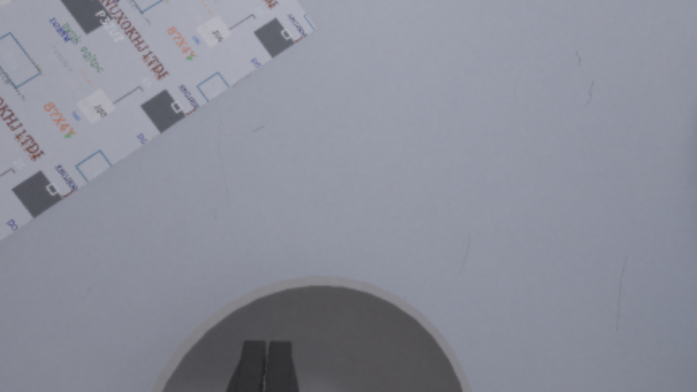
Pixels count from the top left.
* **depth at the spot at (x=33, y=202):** 6.8in
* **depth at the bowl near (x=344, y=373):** 7.8in
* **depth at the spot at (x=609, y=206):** 9.5in
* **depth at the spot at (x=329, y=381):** 7.7in
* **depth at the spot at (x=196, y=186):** 7.4in
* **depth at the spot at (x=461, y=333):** 8.5in
